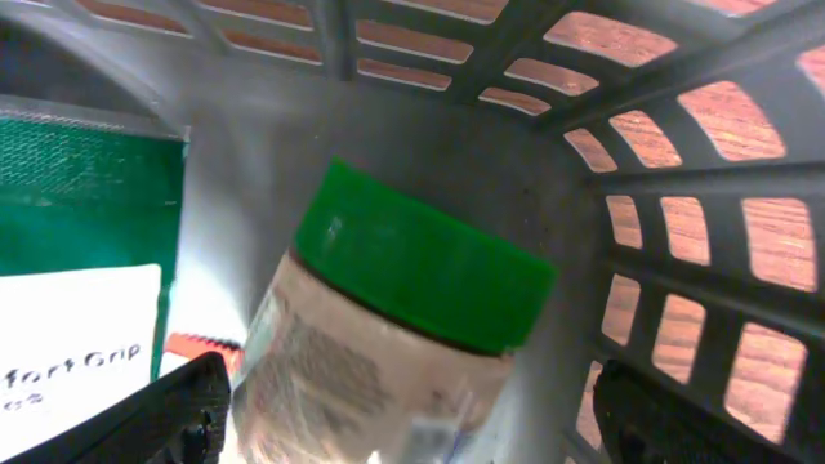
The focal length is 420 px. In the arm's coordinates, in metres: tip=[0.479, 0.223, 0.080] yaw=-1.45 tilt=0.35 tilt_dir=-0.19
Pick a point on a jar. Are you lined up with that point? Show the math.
Jar: at (374, 374)
Going straight down, the gripper lands at: (410, 380)
Gap right in the picture ≈ -0.007 m
Gap up in the picture ≈ 0.005 m
Picture right, in the arm's axes = (cos(yaw), sin(yaw)) = (cos(-1.45), sin(-1.45)) = (0.121, -0.993)
Picture up, in the arm's axes = (-sin(yaw), cos(yaw)) = (0.993, 0.121)
Move = gap right · picture right + gap up · picture up = -0.007 · (0.121, -0.993) + 0.005 · (0.993, 0.121) = (0.004, 0.008) m
Target = tip + move = (0.479, 0.223) + (0.004, 0.008) = (0.483, 0.231) m
Length of the move = √(0.004² + 0.008²) = 0.009 m
Lined up (within 0.02 m)? 0.009 < 0.02, so yes
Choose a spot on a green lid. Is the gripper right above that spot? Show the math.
Green lid: at (420, 258)
Going straight down, the gripper lands at: (410, 380)
Gap right in the picture ≈ 0.002 m
Gap up in the picture ≈ 0.029 m
Picture right, in the arm's axes = (cos(yaw), sin(yaw)) = (cos(-1.45), sin(-1.45)) = (0.121, -0.993)
Picture up, in the arm's axes = (-sin(yaw), cos(yaw)) = (0.993, 0.121)
Move = gap right · picture right + gap up · picture up = 0.002 · (0.121, -0.993) + 0.029 · (0.993, 0.121) = (0.029, 0.002) m
Target = tip + move = (0.479, 0.223) + (0.029, 0.002) = (0.508, 0.225) m
Length of the move = √(0.029² + 0.002²) = 0.029 m
Lined up (within 0.02 m)? 0.029 ≥ 0.02, so no
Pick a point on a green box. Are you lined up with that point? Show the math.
Green box: at (84, 205)
Going straight down, the gripper lands at: (410, 380)
Gap right in the picture ≈ -0.088 m
Gap up in the picture ≈ 0.038 m
Picture right, in the arm's axes = (cos(yaw), sin(yaw)) = (cos(-1.45), sin(-1.45)) = (0.121, -0.993)
Picture up, in the arm's axes = (-sin(yaw), cos(yaw)) = (0.993, 0.121)
Move = gap right · picture right + gap up · picture up = -0.088 · (0.121, -0.993) + 0.038 · (0.993, 0.121) = (0.027, 0.092) m
Target = tip + move = (0.479, 0.223) + (0.027, 0.092) = (0.506, 0.315) m
Length of the move = √(0.027² + 0.092²) = 0.096 m
Lined up (within 0.02 m)? 0.096 ≥ 0.02, so no
